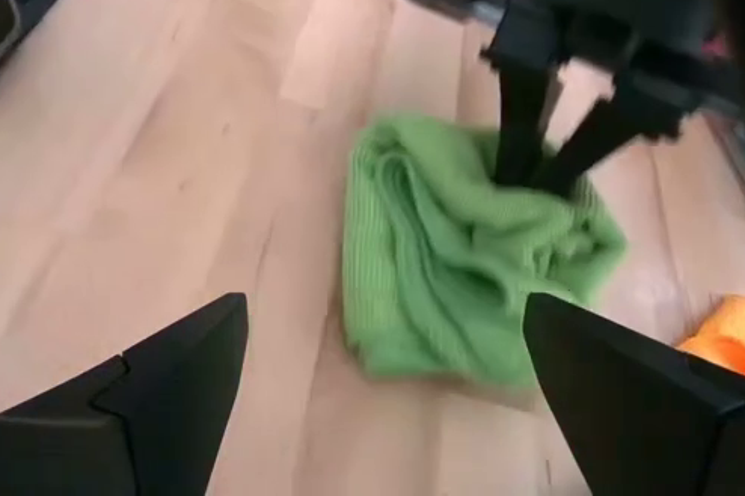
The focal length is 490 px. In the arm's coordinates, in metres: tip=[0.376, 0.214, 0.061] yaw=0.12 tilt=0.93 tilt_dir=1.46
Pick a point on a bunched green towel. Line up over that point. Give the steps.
Bunched green towel: pixel (472, 257)
Where the gripper would land: (312, 386)
Gap right in the picture ~ 0.056 m
Gap up in the picture ~ 0.049 m
Picture right, in the arm's axes = (cos(yaw), sin(yaw)) = (cos(0.12), sin(0.12)) = (0.993, 0.120)
Picture up, in the arm's axes = (-sin(yaw), cos(yaw)) = (-0.120, 0.993)
Move = gap right * picture right + gap up * picture up = 0.056 * (0.993, 0.120) + 0.049 * (-0.120, 0.993) = (0.050, 0.055) m
Target = tip + move = (0.376, 0.214) + (0.050, 0.055) = (0.426, 0.269) m
Distance to move = sqrt(0.050**2 + 0.055**2) = 0.074 m
Already lined up (within 0.02 m)? 0.074 >= 0.02, so no
